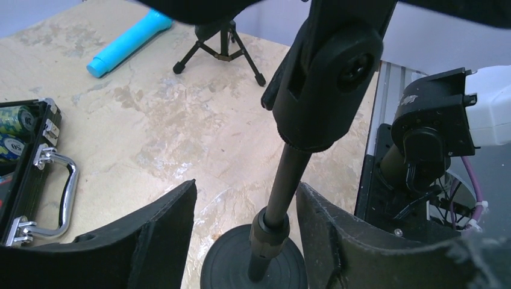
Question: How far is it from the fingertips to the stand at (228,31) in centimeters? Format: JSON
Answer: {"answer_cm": 36.8}

